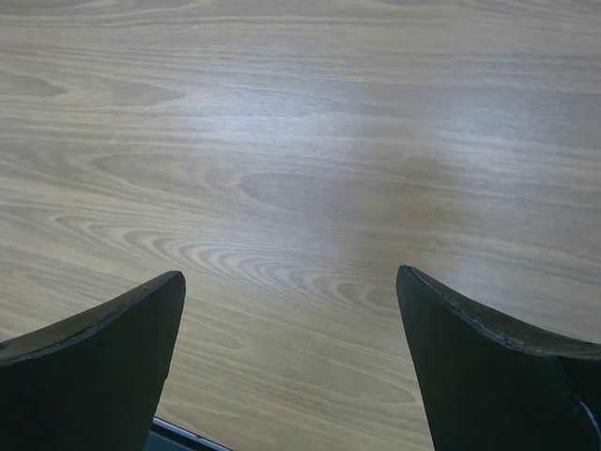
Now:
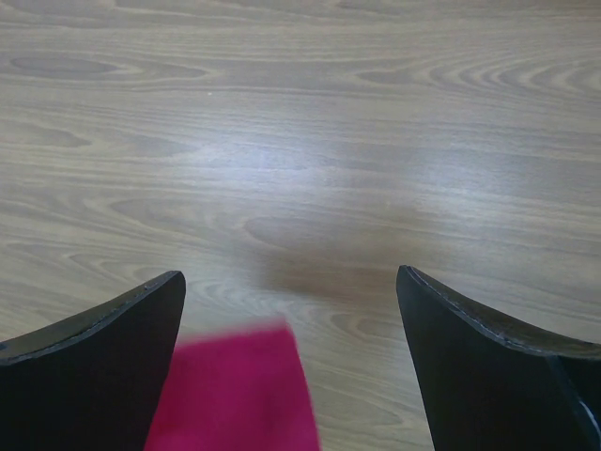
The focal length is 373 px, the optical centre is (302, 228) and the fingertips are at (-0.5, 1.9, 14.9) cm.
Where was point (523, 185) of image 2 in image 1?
[574, 131]
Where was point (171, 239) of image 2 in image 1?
[160, 199]
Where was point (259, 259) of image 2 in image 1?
[257, 221]
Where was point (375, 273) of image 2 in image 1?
[388, 238]
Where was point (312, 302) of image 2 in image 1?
[316, 269]
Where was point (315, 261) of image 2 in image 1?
[320, 223]
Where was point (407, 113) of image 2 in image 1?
[431, 42]
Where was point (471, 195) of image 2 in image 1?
[508, 145]
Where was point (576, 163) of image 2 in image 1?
out of view
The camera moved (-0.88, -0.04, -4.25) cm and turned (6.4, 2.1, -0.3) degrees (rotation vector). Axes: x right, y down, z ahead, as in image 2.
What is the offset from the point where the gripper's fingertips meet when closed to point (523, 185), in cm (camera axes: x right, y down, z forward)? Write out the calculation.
Same point in image 1: (574, 131)
Lens distortion: small
With the camera's turn undone = (574, 131) rotated by (-6.4, -2.1, 0.3) degrees = (548, 178)
Disparity in x = 548 - 523 = 25 px
Pixels from centre = 548 - 302 = 246 px
Depth = (focal length * move right - pixels from centre * move ahead) / disparity = (373 * (-0.88) - 246 * (-4.25)) / 25 = (-328.24 - (-1045.5)) / 25 = 717.26 / 25 = 28.7 cm
Right of the camera: about 17.3 cm
Down from the camera: about -3.4 cm
Offset = (right, down, depth) - fingertips = (17.3, -3.4, 28.7) - (-0.5, 1.9, 14.9) = (17.8, -5.3, 13.8) cm
Between the fingers? no
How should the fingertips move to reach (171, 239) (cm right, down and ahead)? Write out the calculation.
Same point in image 1: (160, 199)
Lens distortion: small
With the camera's turn undone = (160, 199) rotated by (-6.4, -2.1, 0.3) degrees = (145, 240)
Disparity in x = 145 - 171 = -26 px
Pixels from centre = 145 - 302 = -157 px
Depth = (focal length * move right - pixels from centre * move ahead) / disparity = (373 * (-0.88) - (-157) * (-4.25)) / (-26) = (-328.24 - 667.25) / (-26) = -995.49 / (-26) = 38.3 cm
Right of the camera = (x - centre x) * depth / focal length = (171 - 302) * 38.3 / 373 = -13.5 cm
Down from the camera = (y - centre y) * depth / focal length = (239 - 228) * 38.3 / 373 = 1.1 cm
Offset = (right, down, depth) - fingertips = (-13.5, 1.1, 38.3) - (-0.5, 1.9, 14.9) = (-13.0, -0.8, 23.4) cm
Between the fingers? no
